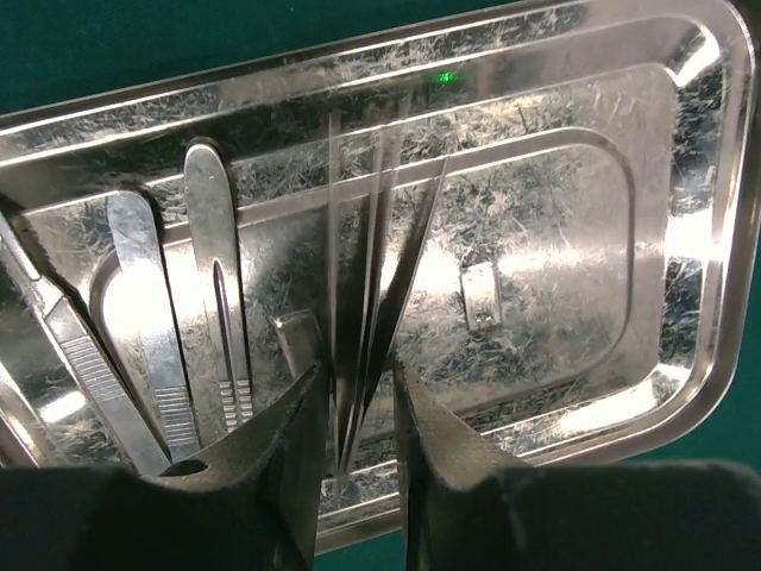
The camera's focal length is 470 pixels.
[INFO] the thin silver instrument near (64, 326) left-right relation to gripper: left
